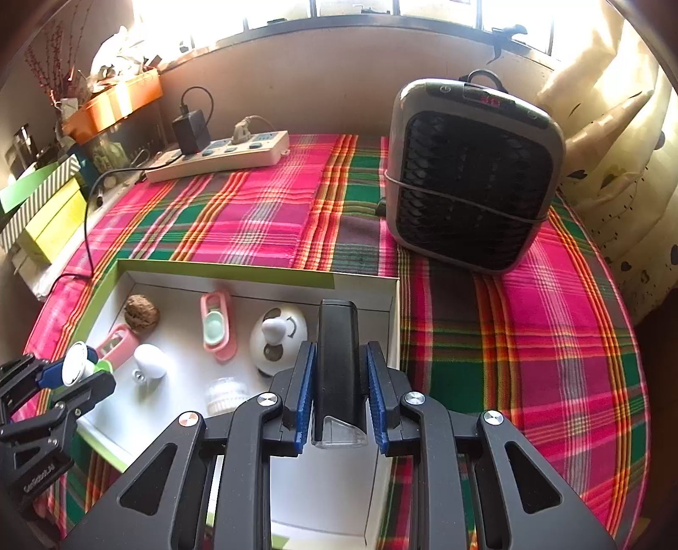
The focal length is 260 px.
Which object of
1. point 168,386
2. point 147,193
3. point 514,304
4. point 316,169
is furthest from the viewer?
point 147,193

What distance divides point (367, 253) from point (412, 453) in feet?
0.522

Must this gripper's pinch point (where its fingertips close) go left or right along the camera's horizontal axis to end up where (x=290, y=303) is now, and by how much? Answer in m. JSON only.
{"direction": "left", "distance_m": 0.032}

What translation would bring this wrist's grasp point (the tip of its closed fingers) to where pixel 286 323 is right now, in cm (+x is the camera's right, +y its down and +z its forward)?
(-2.9, -1.5, 1.2)

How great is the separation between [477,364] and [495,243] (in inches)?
3.19

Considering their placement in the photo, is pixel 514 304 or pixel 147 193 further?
pixel 147 193

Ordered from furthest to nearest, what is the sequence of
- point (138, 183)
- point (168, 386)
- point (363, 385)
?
point (138, 183), point (168, 386), point (363, 385)

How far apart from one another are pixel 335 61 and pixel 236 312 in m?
0.429

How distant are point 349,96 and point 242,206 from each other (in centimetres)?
29.6

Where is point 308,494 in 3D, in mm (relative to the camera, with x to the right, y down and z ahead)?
(-15, 111, 104)

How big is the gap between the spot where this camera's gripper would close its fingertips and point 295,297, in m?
0.056

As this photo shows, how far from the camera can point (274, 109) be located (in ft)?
1.343

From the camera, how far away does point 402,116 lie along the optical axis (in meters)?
0.129

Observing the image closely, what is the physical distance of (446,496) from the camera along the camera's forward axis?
0.133ft

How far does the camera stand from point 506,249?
0.150 m

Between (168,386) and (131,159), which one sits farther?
(131,159)

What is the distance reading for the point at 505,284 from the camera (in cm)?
18.0

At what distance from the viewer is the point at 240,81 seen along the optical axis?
368 millimetres

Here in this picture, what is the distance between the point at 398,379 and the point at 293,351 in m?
0.065

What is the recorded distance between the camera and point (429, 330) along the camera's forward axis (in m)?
0.161

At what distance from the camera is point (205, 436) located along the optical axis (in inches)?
2.47

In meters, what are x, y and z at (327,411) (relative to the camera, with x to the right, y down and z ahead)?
(-0.004, 0.049, 0.091)

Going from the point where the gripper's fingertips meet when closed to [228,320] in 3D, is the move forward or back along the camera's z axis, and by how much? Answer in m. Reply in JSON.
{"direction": "forward", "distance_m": 0.022}

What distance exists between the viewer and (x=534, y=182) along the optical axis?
11.1 cm

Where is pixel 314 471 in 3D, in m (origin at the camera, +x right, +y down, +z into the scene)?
(-0.012, 0.099, 0.112)

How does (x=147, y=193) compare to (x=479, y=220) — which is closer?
(x=479, y=220)

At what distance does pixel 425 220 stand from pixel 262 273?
112mm
